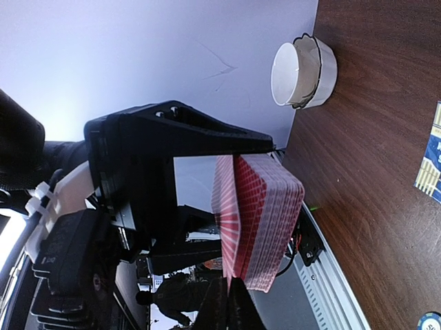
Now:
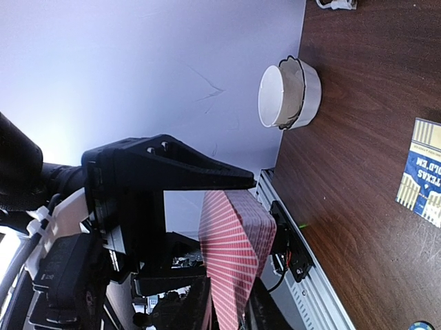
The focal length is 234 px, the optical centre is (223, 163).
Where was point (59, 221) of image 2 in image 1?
[62, 198]
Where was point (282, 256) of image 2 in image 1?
[292, 238]
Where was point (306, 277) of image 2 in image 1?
[316, 261]
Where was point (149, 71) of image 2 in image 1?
[159, 48]
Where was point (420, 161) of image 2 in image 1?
[440, 145]
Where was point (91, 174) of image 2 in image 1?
[95, 145]
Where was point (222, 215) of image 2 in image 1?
moved
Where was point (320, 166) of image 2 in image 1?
[334, 147]
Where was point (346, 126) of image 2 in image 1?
[363, 107]
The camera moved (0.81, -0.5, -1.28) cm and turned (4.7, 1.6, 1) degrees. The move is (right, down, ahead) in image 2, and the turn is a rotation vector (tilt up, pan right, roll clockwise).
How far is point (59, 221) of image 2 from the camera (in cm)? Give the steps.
Match in image 1: (62, 198)
Lens distortion: too large to triangulate
Depth by eye: about 10.2 cm
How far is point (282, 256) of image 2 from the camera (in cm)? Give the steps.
Match in image 1: (292, 238)
Lens distortion: too large to triangulate
Depth by eye: about 49.4 cm
